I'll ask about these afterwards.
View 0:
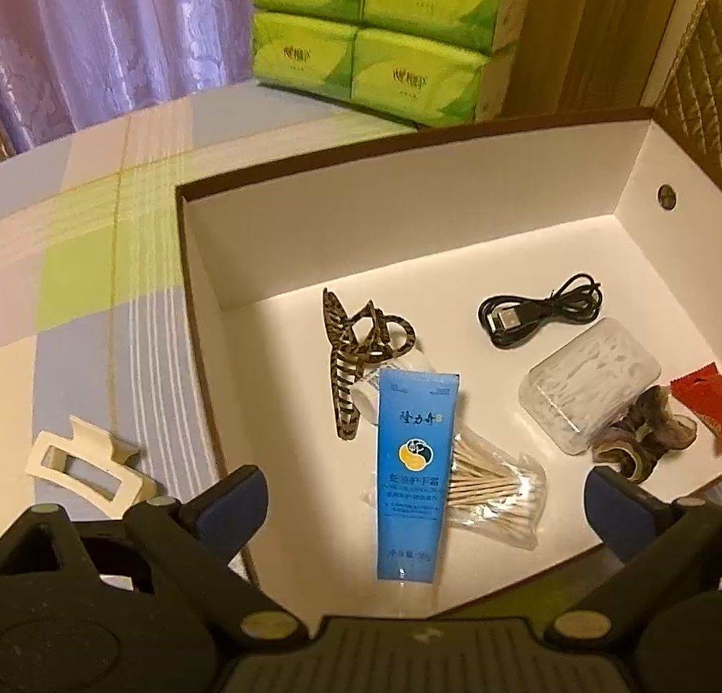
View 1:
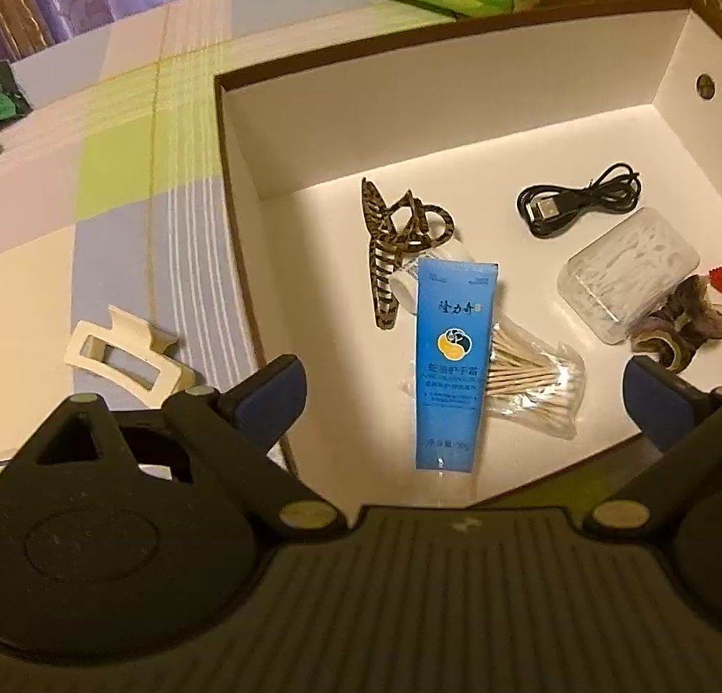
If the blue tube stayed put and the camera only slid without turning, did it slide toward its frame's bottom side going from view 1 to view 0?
No.

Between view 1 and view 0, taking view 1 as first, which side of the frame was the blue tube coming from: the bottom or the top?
The top.

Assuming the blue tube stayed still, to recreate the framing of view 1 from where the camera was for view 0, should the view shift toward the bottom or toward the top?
Toward the bottom.

